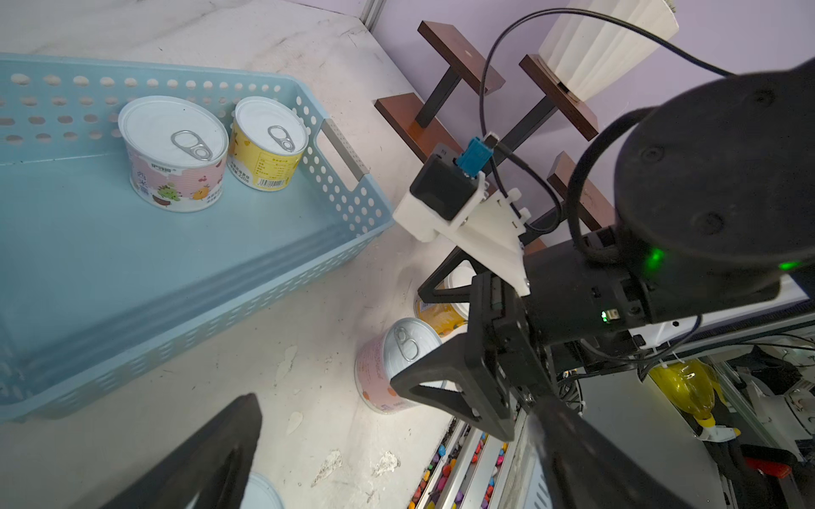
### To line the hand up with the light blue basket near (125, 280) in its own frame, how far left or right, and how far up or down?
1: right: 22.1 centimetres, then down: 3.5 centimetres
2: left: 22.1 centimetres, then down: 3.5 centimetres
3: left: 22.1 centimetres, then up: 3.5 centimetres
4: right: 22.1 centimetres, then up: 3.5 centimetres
2

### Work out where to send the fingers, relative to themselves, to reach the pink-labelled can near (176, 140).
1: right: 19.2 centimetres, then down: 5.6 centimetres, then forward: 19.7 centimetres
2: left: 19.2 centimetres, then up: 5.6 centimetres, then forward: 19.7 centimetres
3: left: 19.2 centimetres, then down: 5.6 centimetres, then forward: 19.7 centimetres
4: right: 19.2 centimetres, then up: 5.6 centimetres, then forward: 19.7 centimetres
2

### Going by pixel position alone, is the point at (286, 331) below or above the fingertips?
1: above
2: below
1

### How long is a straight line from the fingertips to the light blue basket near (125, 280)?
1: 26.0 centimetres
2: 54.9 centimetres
1

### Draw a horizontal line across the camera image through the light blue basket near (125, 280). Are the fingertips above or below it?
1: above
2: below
2

